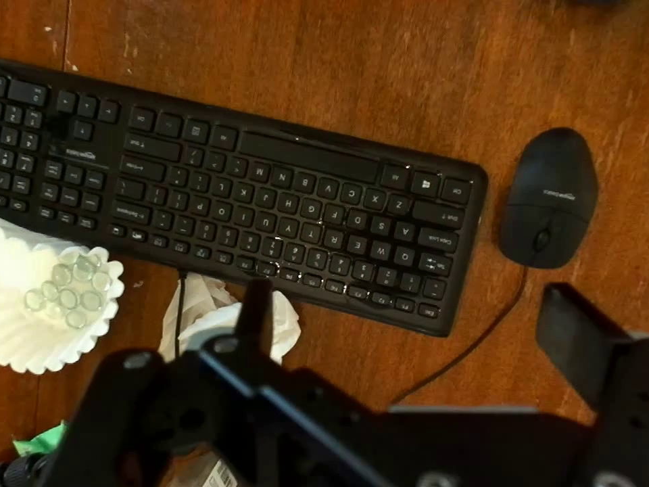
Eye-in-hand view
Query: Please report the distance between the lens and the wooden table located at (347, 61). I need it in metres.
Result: 0.395
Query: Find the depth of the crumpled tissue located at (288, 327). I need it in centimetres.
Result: 41.3
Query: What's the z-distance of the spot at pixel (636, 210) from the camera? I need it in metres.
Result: 0.387
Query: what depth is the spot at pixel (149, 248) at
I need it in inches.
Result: 16.2
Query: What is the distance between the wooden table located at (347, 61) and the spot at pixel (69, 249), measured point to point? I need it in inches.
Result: 10.9
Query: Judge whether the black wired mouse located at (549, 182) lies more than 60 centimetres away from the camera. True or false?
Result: False
